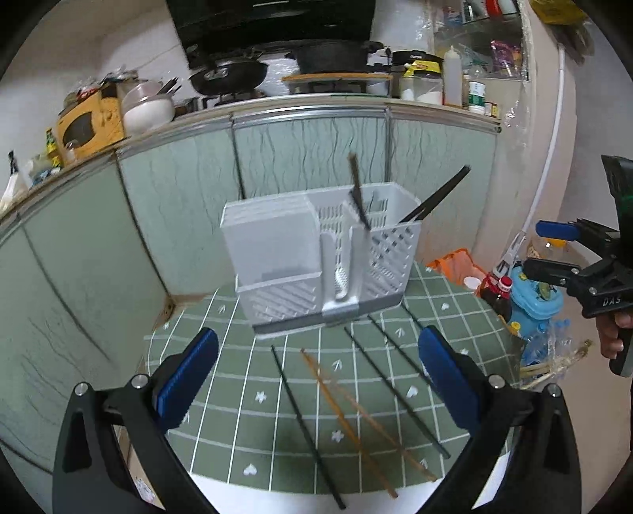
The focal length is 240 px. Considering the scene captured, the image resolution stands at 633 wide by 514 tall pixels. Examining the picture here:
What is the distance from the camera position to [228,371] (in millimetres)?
301

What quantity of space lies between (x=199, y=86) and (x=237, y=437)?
103.6cm

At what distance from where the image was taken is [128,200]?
66.8 centimetres

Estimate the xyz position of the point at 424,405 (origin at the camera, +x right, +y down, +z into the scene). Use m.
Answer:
(0.136, 0.179, 0.248)

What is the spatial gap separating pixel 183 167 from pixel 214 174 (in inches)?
4.34

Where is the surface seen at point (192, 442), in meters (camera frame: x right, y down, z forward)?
(-0.154, 0.221, 0.211)

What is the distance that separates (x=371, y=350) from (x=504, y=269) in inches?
28.74

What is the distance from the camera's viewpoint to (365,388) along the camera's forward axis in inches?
10.96

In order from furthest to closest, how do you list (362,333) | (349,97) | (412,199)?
(349,97), (362,333), (412,199)

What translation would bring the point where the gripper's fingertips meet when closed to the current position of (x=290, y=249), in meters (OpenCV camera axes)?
(-0.031, -0.051, 0.152)

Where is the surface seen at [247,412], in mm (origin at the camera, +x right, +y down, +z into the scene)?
(-86, 186, 253)

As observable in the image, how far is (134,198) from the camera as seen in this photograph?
0.668 metres

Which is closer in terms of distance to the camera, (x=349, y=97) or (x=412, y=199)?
(x=412, y=199)

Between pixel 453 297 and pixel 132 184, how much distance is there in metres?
0.988

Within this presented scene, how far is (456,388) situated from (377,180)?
2.387 feet

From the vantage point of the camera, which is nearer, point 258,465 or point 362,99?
point 258,465

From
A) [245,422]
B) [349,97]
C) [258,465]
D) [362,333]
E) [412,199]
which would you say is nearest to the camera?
[258,465]

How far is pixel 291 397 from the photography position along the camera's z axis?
272mm

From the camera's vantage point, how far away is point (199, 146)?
609 millimetres

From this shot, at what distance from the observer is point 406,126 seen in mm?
599

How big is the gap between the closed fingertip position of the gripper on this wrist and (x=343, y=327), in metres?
0.244

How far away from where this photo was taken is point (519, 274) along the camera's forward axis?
69.0 centimetres

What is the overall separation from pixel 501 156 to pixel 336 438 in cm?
95.1

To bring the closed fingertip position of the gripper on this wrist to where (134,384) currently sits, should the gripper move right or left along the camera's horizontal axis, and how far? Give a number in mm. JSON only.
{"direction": "left", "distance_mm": 64}

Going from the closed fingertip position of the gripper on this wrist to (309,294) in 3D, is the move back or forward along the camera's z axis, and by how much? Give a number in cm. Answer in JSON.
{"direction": "forward", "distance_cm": 17.9}

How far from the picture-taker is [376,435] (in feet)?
0.736

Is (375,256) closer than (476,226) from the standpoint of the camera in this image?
Yes
